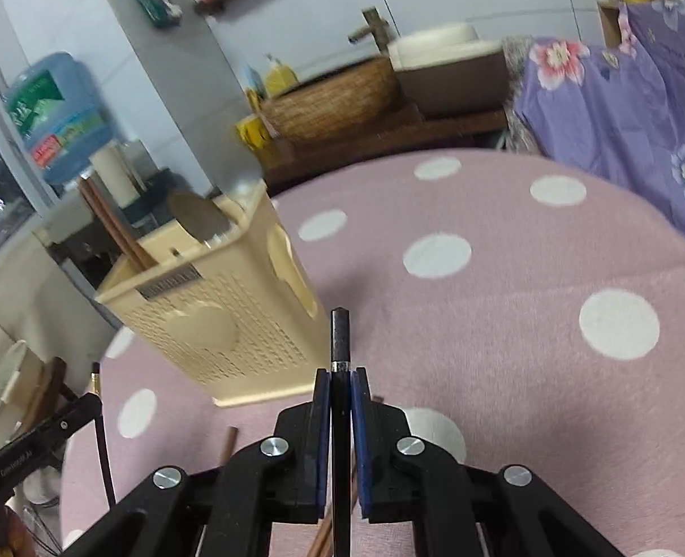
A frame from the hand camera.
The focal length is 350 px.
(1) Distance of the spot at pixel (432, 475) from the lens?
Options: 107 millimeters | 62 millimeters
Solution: 62 millimeters
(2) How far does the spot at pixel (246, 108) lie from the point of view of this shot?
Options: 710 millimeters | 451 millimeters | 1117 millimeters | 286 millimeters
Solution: 1117 millimeters
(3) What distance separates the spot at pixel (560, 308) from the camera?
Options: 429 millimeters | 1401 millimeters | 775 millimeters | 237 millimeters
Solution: 237 millimeters
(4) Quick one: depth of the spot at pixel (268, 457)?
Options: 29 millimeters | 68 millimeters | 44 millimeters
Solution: 68 millimeters
